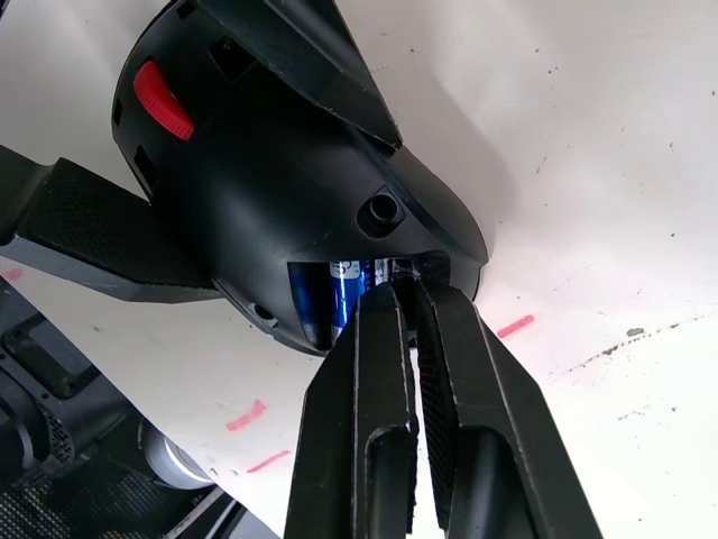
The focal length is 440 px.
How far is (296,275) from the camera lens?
100mm

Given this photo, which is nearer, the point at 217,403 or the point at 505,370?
the point at 505,370

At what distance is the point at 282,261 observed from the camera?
9.7 centimetres

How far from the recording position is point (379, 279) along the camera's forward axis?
4.14 inches

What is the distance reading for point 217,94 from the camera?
0.09 meters

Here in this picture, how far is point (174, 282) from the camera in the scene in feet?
0.33

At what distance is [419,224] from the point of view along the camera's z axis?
0.09m

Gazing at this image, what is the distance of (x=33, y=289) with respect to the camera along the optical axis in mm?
160

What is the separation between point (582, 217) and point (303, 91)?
0.256 ft

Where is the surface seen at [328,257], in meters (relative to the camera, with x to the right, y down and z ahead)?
(-0.006, -0.002, 0.094)

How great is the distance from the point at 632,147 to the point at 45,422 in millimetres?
355

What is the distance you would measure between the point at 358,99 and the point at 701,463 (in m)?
0.15

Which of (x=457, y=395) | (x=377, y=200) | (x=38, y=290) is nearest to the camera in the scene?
(x=457, y=395)

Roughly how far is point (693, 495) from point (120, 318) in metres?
0.21

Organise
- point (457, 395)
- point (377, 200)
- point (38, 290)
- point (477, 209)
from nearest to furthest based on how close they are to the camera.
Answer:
point (457, 395)
point (377, 200)
point (477, 209)
point (38, 290)

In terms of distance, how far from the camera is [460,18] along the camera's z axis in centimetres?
9.8

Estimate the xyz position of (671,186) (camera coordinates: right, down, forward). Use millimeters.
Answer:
(76, -19, 103)

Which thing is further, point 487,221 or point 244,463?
point 244,463

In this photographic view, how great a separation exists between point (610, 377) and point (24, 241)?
0.490 ft

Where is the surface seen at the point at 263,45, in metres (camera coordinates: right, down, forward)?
(-0.015, -0.035, 0.068)

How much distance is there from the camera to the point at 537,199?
110mm

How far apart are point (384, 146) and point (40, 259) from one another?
2.76 inches

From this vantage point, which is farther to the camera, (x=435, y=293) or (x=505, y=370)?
(x=435, y=293)
